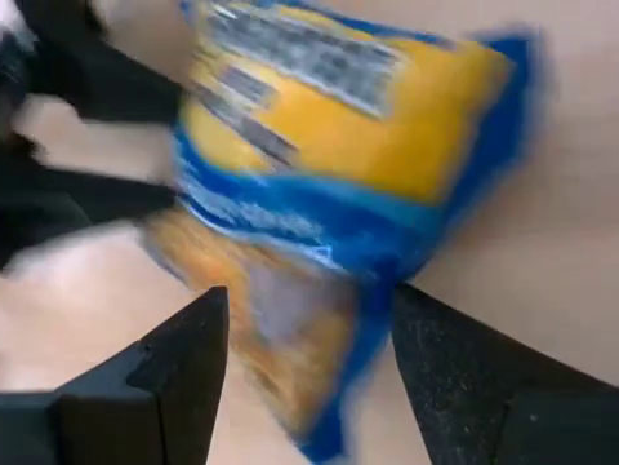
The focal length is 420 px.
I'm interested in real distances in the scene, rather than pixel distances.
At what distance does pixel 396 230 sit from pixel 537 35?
0.242ft

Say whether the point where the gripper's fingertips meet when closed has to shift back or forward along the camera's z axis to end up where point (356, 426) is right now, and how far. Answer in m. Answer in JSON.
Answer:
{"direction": "forward", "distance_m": 0.056}

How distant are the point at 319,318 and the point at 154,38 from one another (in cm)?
16.1

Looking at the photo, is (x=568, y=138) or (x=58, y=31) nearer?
(x=568, y=138)

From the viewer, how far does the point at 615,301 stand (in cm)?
12.4

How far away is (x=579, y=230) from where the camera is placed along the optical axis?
0.126m

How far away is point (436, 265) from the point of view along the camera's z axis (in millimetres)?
145

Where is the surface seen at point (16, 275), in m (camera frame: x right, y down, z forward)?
(-0.209, 0.031, 0.276)

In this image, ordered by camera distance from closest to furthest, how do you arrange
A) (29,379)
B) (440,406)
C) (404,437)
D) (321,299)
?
1. (440,406)
2. (321,299)
3. (404,437)
4. (29,379)

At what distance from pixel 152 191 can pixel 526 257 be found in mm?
132

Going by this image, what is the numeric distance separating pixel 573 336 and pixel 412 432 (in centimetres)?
6.4

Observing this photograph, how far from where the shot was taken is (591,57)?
120 millimetres

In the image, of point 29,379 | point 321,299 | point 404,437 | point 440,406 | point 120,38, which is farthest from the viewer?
point 29,379

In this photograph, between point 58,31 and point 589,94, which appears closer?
point 589,94

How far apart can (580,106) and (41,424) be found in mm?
142

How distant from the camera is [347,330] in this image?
0.370ft

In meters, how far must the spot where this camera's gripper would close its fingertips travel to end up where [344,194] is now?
0.030

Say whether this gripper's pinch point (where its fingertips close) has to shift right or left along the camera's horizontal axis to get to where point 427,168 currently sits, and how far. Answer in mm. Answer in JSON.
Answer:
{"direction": "right", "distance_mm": 28}

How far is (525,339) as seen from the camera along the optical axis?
13.5cm

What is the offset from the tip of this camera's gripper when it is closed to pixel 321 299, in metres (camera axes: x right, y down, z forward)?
(0.003, -0.001, 0.001)

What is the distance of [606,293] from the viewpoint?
125 millimetres

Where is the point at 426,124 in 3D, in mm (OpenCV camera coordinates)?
(27, -25, 99)

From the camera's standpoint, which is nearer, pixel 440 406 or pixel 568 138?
pixel 440 406

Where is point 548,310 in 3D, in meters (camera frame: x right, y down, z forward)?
(0.071, 0.023, 0.132)

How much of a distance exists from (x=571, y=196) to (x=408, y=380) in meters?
0.074

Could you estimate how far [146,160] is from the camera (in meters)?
0.200

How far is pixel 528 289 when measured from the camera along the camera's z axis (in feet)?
0.439
